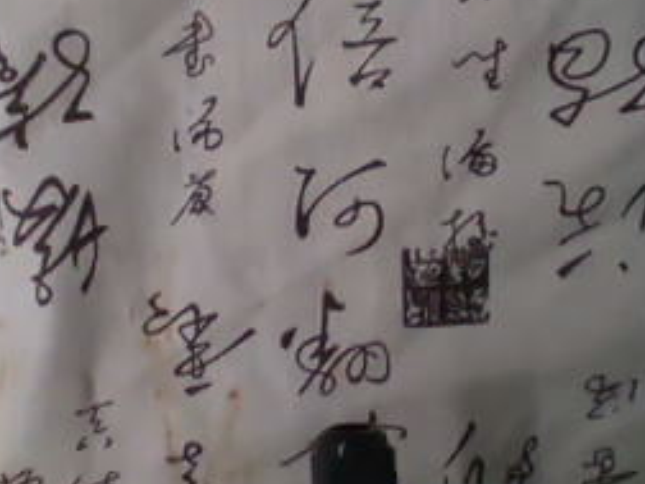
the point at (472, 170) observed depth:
404 millimeters
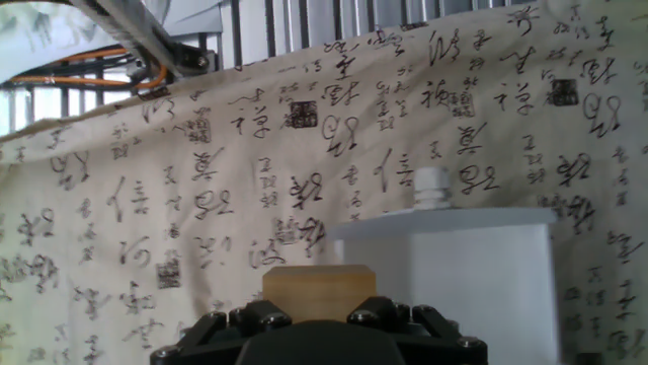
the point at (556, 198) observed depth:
518 millimeters
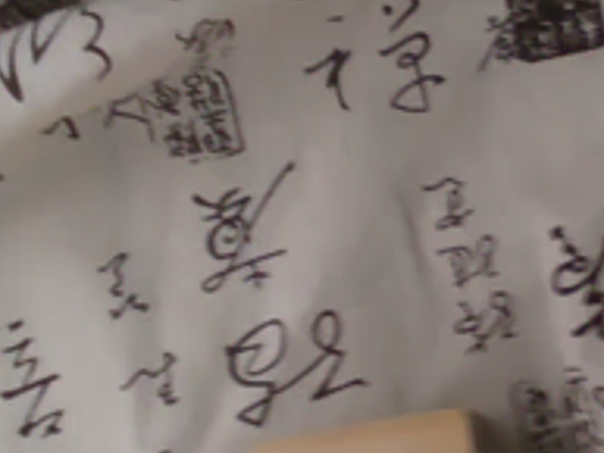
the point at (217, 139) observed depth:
466 millimeters
